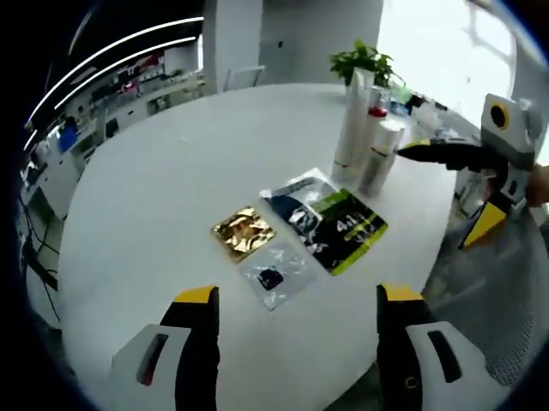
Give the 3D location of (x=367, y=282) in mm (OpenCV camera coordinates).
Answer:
(86, 83, 186)

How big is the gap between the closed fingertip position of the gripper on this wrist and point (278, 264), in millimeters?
76

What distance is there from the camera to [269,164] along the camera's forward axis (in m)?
0.326

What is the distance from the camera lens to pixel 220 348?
0.422 ft

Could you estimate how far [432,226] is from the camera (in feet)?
0.814

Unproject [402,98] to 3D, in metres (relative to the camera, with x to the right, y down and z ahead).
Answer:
(0.974, -0.998, 1.159)

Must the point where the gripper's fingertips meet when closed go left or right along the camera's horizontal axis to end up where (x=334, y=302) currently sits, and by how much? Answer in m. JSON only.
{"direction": "right", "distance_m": 0.046}

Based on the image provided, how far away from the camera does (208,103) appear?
2.221ft

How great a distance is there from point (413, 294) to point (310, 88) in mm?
1236

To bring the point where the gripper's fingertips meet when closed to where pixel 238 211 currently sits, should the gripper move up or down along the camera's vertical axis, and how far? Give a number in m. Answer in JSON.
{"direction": "up", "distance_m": 0.049}

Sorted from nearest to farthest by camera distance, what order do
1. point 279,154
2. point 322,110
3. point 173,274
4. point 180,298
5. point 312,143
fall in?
point 180,298 < point 173,274 < point 279,154 < point 312,143 < point 322,110

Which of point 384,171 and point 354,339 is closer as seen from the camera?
point 354,339

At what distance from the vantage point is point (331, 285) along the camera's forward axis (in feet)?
0.604

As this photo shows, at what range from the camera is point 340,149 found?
266 mm

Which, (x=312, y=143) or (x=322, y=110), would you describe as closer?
(x=312, y=143)

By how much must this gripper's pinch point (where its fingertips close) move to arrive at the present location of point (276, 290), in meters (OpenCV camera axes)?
(-0.014, 0.033, 0.053)

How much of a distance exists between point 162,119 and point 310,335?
89.1cm

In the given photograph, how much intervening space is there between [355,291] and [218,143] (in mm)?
402

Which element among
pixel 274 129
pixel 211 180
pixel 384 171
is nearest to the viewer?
pixel 384 171

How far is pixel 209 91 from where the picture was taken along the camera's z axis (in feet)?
6.800

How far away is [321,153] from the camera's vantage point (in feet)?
1.201

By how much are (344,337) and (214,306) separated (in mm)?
134

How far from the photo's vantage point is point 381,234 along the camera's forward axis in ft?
0.762

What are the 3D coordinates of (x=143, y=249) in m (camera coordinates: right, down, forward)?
(-0.209, 0.055, 0.187)

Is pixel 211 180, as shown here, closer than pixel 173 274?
No

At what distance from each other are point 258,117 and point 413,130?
64.2cm

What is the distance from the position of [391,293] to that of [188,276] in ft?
0.660
